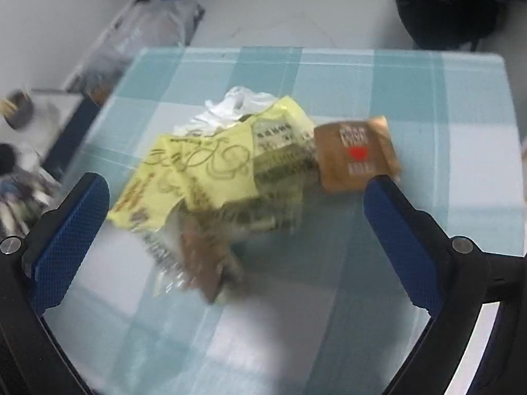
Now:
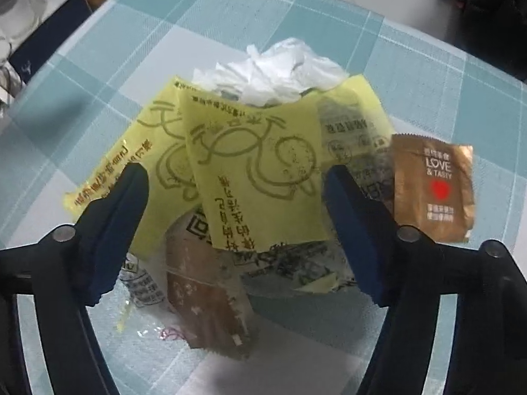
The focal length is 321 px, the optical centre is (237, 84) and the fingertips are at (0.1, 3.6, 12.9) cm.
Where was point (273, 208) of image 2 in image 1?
[223, 185]
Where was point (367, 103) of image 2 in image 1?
[293, 112]
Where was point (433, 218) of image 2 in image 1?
[354, 173]
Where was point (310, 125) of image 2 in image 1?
[245, 136]
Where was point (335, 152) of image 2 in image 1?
[263, 148]
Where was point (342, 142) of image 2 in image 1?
[269, 141]
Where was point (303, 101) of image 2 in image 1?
[241, 124]
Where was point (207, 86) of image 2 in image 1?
[181, 133]
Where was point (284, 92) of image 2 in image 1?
[228, 122]
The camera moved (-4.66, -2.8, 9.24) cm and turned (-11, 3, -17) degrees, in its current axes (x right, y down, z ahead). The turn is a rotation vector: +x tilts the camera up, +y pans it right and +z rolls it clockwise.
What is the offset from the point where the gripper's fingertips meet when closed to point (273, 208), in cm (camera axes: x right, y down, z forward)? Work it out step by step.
Same point in image 1: (223, 185)
Lens distortion: small
With the camera's turn undone = (223, 185) rotated by (11, -3, 17) degrees = (188, 111)
Disparity in y = 111 − 208 = -97 px
Pixels from centre = 111 − 84 = 27 px
Depth = (focal length × move down − pixels from centre × move ahead) / disparity = (321 × (-2.8) − 27 × 9.24) / (-97) = (-898.8 − 249.48) / (-97) = -1148.28 / (-97) = 11.8 cm
Right of the camera ≈ 1.4 cm
Down from the camera ≈ 4.8 cm
Offset = (right, down, depth) − fingertips = (1.4, 4.8, 11.8) − (0.1, 3.6, 12.9) = (1.3, 1.2, -1.1) cm
Between the fingers? yes
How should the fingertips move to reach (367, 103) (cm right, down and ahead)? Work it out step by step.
Same point in image 1: (293, 112)
Lens distortion: too large to triangulate
Depth ≈ 17.8 cm
Right of the camera ≈ 7.6 cm
Down from the camera ≈ 1.1 cm
Offset = (right, down, depth) − fingertips = (7.6, 1.1, 17.8) − (0.1, 3.6, 12.9) = (7.5, -2.5, 4.9) cm
Between the fingers? no
